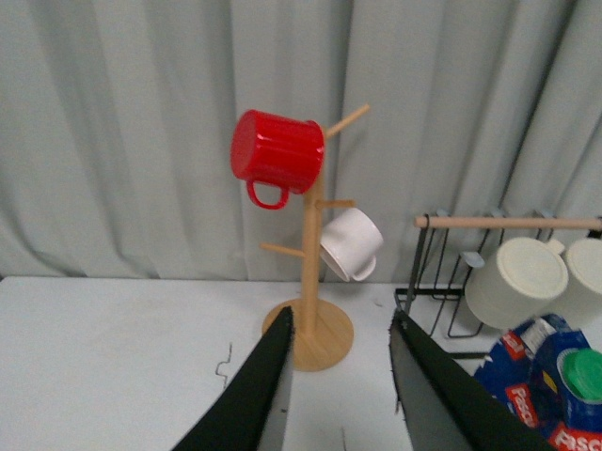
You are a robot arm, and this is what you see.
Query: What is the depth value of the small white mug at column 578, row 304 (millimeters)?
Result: 423 millimeters
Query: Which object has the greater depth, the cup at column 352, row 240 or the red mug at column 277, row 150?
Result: The cup
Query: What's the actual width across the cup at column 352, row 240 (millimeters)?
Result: 79 millimeters
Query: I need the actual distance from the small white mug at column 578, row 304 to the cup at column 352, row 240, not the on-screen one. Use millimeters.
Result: 265 millimeters
